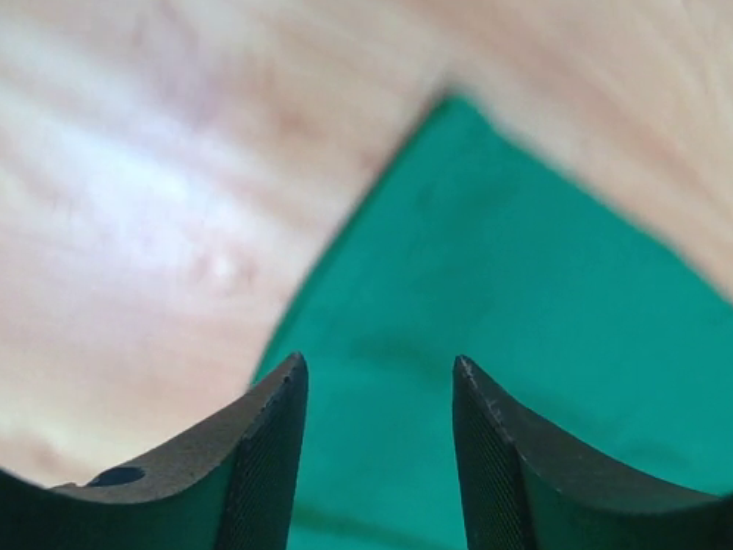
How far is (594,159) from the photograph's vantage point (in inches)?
9.45

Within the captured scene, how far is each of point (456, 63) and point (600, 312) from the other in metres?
0.134

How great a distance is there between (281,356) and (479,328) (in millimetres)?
90

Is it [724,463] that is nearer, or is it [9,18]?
[9,18]

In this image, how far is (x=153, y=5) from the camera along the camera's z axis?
195mm

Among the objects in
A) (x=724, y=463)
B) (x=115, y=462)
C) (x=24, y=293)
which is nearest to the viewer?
(x=24, y=293)

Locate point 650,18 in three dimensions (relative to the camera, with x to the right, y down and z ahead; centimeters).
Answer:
(11.1, -10.0, 22.2)

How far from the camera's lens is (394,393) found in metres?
0.265

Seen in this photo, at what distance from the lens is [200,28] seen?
199 mm

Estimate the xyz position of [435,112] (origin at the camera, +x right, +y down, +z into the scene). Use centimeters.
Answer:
(2.7, -6.2, 22.2)

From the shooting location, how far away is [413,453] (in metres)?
0.280

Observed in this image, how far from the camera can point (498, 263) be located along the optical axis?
249mm

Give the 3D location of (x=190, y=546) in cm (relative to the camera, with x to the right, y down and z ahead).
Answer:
(-1.8, 2.8, 5.9)

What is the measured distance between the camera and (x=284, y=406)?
11.1 centimetres

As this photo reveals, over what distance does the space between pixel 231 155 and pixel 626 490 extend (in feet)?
0.605

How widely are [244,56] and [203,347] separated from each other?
11.7cm

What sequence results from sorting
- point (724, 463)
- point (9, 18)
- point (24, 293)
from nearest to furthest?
1. point (9, 18)
2. point (24, 293)
3. point (724, 463)

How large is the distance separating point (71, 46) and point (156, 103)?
3.1 cm

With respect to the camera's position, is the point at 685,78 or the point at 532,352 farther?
the point at 532,352

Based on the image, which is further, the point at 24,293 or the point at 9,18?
the point at 24,293

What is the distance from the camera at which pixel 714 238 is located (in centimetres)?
26.5

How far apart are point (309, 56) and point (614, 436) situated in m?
0.242

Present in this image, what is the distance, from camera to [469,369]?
5.18 inches
